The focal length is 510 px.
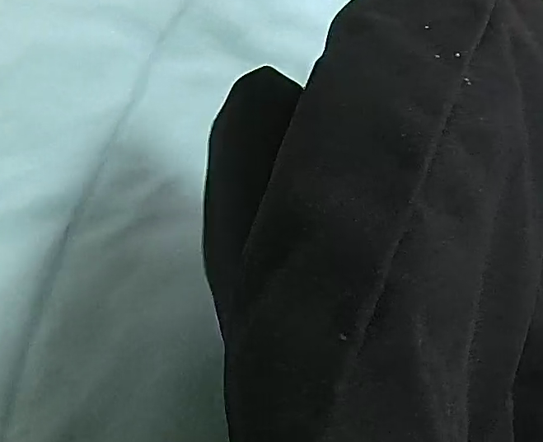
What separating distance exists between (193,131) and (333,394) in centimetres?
24.0

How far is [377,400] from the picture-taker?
0.071 meters

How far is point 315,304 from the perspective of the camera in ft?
0.263

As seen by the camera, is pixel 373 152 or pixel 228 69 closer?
pixel 373 152

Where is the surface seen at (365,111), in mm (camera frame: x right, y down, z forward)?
(18, -22, 101)

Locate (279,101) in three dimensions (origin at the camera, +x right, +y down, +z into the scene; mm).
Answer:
(1, -36, 151)

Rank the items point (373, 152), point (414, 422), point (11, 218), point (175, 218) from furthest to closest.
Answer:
point (175, 218) → point (11, 218) → point (373, 152) → point (414, 422)

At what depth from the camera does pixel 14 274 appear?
201mm

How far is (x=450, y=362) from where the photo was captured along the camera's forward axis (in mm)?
82

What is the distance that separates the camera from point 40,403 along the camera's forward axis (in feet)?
0.617

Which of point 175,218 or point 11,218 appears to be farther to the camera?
point 175,218

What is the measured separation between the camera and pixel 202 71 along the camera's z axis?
1.018ft

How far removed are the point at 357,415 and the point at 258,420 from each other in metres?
0.015

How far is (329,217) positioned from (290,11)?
33.9cm

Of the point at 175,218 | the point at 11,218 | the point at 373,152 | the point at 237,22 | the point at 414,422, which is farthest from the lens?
the point at 237,22

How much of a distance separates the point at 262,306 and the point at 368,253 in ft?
0.064

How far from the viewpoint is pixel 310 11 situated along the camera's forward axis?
1.311 feet

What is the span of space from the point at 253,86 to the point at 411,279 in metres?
0.091

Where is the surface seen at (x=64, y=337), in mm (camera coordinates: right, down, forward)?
(-91, 44, 205)

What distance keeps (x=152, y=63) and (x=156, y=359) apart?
0.168 m

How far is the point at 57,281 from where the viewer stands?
21.2 centimetres

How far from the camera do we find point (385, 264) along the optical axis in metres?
0.082
